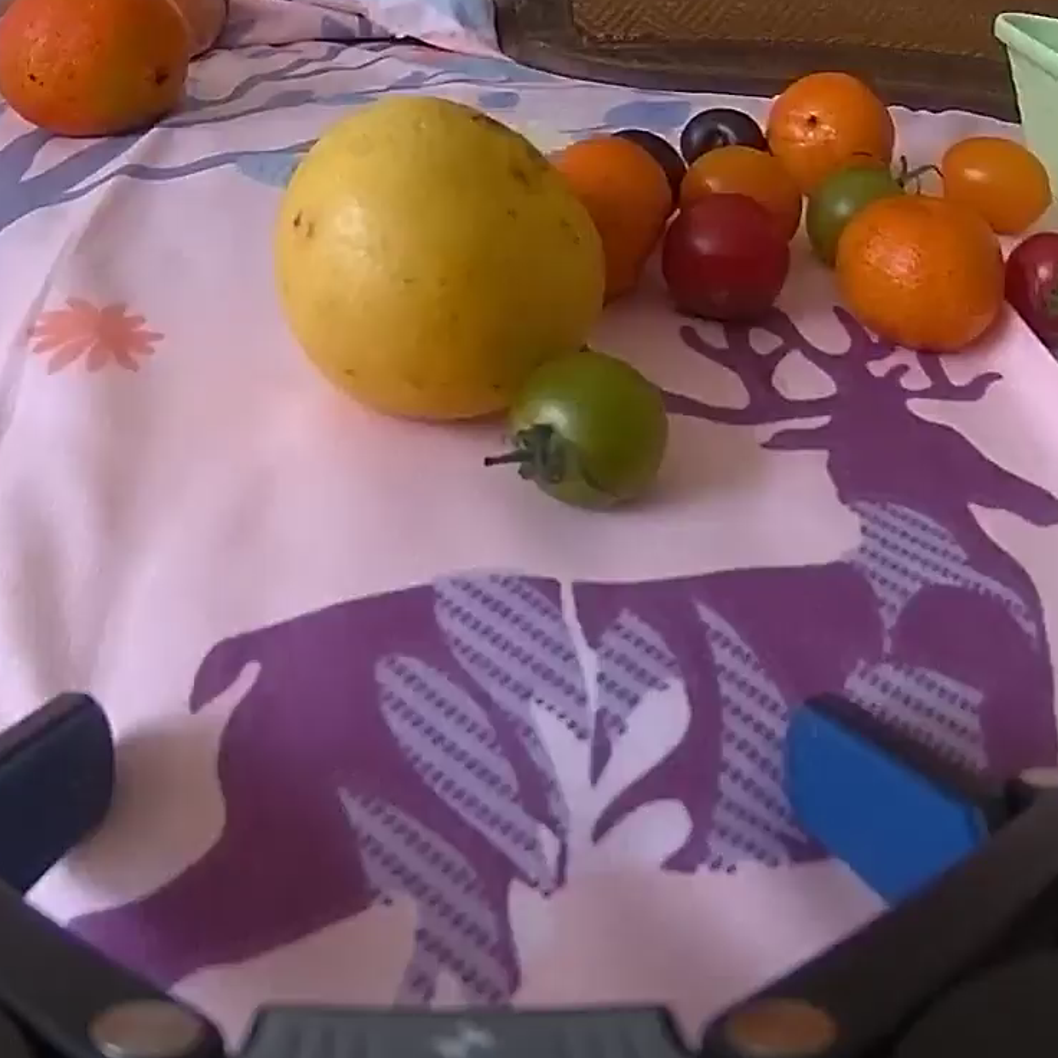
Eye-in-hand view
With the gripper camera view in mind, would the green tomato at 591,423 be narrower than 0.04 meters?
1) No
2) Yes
2
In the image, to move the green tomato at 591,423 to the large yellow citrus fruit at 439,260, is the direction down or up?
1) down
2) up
2
